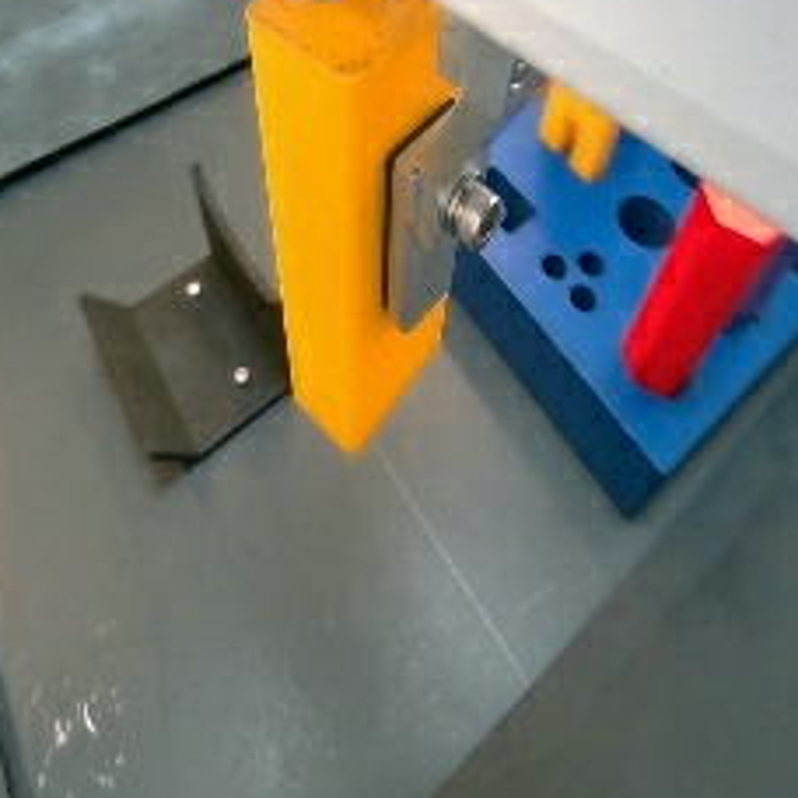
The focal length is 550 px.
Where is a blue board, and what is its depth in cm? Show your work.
Location: (558, 295)
Opposite edges: (519, 377), (692, 189)
Apparent span = sqrt((692 - 519)^2 + (377 - 189)^2) = 255 px
Real span: about 17.8 cm
Depth = focal length * real span / apparent span = 550 * 17.8 / 255 = 38.4 cm
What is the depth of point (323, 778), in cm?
28.8
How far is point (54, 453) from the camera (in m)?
0.37
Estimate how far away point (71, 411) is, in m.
0.39
